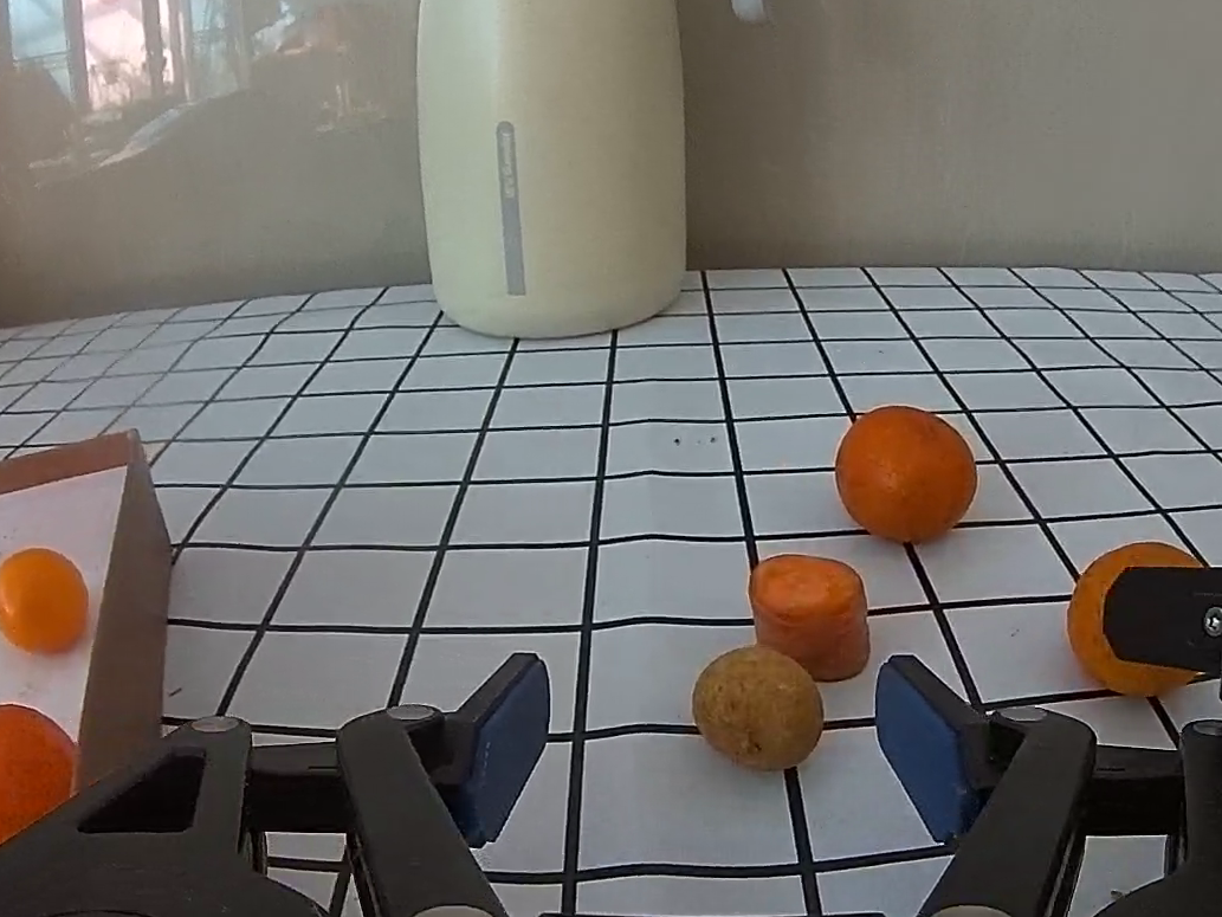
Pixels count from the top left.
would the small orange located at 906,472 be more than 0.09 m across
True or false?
false
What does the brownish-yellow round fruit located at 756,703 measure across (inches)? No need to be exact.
1 in
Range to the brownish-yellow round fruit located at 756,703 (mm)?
179 mm
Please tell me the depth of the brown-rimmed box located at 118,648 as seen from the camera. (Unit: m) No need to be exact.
0.17 m
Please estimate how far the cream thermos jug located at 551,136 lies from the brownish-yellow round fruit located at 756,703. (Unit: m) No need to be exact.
0.28 m
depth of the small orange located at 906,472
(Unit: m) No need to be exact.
0.25 m
